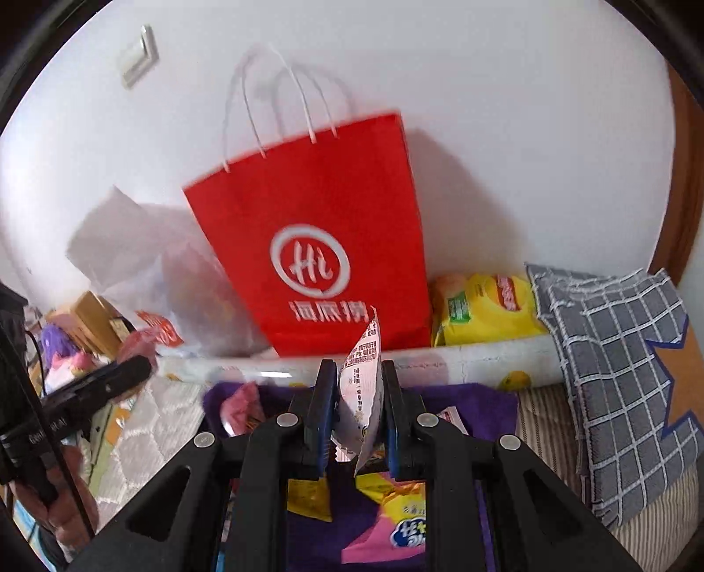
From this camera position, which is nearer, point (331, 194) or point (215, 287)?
point (331, 194)

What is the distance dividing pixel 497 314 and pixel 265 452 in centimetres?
31.0

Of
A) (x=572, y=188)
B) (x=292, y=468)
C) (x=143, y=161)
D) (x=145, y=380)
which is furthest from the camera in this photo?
(x=143, y=161)

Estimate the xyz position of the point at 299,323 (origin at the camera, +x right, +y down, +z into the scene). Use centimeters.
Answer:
(-7.1, 2.9, 33.1)

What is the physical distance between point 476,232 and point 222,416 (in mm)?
392

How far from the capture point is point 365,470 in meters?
0.207

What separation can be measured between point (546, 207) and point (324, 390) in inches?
13.96

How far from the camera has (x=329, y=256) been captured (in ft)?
0.835

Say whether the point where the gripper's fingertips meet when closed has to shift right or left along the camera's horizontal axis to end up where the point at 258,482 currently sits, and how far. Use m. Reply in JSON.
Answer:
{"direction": "left", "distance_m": 0.026}

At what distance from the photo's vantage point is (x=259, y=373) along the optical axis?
0.316m

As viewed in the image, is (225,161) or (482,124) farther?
(225,161)

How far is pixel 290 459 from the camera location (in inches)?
2.62

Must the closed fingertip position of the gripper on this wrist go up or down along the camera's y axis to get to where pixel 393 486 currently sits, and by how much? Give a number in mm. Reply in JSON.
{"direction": "down", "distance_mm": 114}

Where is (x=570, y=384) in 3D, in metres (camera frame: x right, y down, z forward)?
(0.222, 0.089, 0.209)

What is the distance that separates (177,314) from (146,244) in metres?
0.105

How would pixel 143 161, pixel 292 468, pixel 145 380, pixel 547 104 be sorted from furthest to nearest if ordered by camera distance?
pixel 143 161 → pixel 547 104 → pixel 145 380 → pixel 292 468

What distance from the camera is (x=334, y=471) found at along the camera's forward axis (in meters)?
0.237

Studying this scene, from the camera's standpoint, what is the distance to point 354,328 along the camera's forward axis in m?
0.313

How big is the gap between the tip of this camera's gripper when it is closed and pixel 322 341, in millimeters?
217

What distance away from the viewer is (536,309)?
11.71 inches

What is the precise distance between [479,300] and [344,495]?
0.273 m

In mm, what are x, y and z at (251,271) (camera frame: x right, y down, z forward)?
(-118, -32, 288)

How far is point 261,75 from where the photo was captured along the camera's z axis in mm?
220

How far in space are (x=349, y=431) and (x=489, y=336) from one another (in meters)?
0.255

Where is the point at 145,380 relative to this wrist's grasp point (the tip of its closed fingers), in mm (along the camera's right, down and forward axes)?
(-146, 19, 9)

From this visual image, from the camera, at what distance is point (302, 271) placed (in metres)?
0.274

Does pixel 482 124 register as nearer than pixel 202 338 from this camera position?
Yes
